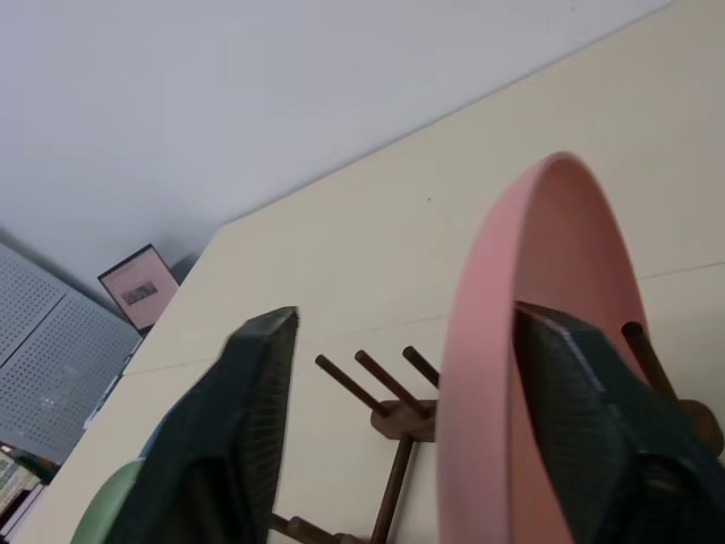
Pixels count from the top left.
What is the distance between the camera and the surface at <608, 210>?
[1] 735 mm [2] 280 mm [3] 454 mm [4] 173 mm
4
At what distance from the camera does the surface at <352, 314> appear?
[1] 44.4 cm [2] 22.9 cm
1
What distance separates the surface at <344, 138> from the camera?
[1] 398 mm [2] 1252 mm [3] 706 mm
3
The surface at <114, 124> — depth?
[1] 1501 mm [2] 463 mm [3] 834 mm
3
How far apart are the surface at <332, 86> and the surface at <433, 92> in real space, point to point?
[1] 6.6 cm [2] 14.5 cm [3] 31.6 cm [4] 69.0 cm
2
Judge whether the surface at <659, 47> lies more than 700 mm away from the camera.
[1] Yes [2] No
2
